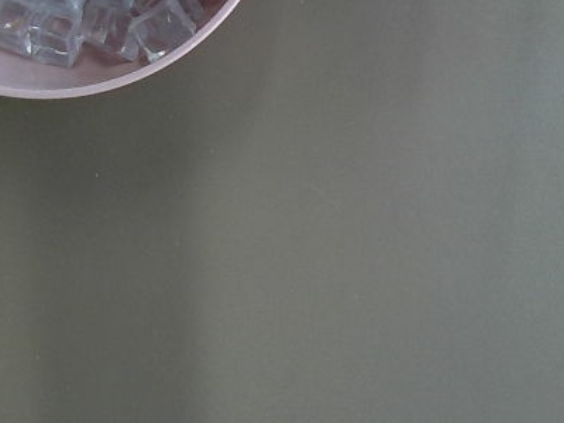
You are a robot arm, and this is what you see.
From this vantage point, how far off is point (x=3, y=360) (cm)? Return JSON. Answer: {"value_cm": 37.3}
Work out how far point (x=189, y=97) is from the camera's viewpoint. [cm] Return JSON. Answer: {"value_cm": 35.5}
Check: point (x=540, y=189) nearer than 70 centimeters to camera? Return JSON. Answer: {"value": true}
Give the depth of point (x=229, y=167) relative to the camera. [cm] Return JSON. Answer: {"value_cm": 36.0}
